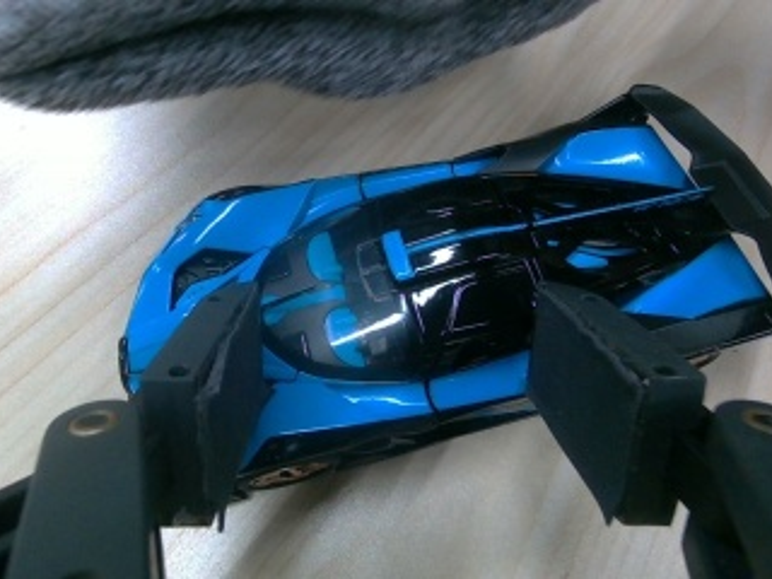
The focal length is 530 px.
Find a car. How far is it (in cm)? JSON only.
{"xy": [394, 259], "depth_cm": 9.4}
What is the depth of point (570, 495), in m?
0.12
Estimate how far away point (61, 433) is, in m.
0.06
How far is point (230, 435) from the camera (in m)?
0.07
